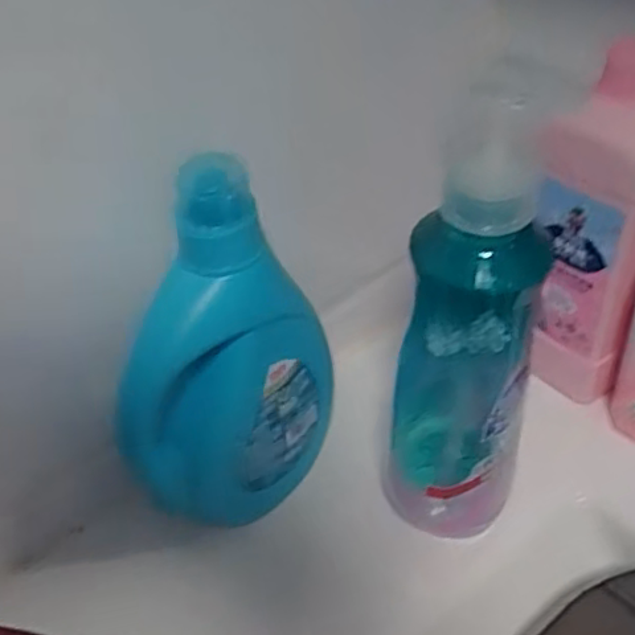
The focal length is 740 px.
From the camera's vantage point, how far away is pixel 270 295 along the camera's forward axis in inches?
16.09

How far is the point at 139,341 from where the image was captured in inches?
16.00

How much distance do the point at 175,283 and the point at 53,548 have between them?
0.21 meters

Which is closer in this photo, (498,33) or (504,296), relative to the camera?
(504,296)

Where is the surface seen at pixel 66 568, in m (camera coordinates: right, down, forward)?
(-0.162, 0.162, 0.479)

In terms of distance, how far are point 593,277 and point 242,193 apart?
24.4 cm

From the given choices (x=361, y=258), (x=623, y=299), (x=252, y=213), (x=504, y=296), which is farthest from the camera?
(x=361, y=258)

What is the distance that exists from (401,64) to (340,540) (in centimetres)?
36.3

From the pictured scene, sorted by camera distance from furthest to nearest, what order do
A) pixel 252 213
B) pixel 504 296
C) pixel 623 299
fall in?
pixel 623 299 > pixel 252 213 > pixel 504 296

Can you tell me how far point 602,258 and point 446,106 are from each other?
247 mm

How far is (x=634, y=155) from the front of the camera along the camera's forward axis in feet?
1.33

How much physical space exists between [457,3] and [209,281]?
0.994ft

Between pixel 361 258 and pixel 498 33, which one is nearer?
pixel 498 33

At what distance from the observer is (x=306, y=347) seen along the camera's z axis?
45.0 centimetres

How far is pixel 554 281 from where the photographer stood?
49.8 cm

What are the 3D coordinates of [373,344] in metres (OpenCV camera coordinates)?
(0.045, 0.022, 0.591)

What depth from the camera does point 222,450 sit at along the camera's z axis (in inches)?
17.58

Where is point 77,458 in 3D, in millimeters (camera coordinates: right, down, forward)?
(-149, 88, 459)

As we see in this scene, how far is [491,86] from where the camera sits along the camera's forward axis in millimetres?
645

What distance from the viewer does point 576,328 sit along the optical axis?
516 millimetres

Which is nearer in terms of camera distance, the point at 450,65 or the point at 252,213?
the point at 252,213

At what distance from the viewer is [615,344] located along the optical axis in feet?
1.68

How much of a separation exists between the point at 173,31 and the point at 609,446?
0.41 meters
